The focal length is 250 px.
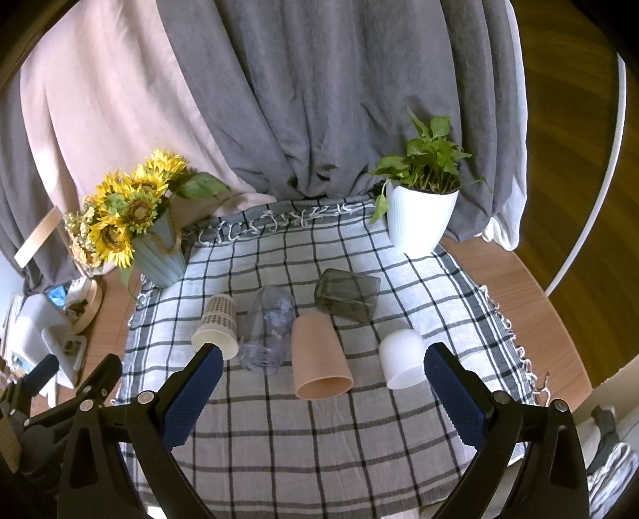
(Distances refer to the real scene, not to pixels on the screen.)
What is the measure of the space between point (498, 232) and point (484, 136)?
0.252 m

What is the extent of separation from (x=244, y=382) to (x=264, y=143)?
43.7 cm

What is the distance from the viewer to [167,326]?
15.89 inches

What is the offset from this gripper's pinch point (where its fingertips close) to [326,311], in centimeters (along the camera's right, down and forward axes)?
(0.4, 2.5, 27.5)

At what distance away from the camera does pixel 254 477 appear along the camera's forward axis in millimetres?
230

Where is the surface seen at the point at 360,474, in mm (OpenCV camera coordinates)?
(47, 249, 229)

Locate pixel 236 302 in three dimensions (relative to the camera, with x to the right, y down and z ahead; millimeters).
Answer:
(-161, 51, 437)

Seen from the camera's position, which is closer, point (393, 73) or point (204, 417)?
point (204, 417)

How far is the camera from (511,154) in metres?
0.336

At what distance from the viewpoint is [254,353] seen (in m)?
0.309

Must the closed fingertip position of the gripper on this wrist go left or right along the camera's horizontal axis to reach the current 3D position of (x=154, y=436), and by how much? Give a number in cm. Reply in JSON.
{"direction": "left", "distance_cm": 4.8}

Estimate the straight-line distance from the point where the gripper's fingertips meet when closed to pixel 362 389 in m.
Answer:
0.228

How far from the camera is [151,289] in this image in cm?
47.5

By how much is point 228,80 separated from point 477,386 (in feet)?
1.676

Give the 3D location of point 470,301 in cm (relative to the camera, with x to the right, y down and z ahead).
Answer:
(26.9, 4.9, 39.0)

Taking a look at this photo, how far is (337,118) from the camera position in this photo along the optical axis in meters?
0.385

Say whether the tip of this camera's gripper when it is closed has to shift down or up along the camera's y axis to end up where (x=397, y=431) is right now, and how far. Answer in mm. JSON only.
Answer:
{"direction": "down", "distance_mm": 169}

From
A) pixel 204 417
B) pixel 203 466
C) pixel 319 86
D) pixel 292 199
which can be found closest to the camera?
pixel 203 466

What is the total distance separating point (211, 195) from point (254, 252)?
0.158 metres

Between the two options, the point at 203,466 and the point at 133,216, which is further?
the point at 133,216

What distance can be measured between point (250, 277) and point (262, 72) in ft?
1.325

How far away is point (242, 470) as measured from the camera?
0.774 feet

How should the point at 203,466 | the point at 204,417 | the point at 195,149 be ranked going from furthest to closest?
the point at 195,149, the point at 204,417, the point at 203,466

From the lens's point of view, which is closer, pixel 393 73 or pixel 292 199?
pixel 393 73

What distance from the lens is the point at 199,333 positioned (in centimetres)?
31.9

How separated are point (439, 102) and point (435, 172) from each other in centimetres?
14.7

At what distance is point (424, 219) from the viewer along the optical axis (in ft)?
1.326
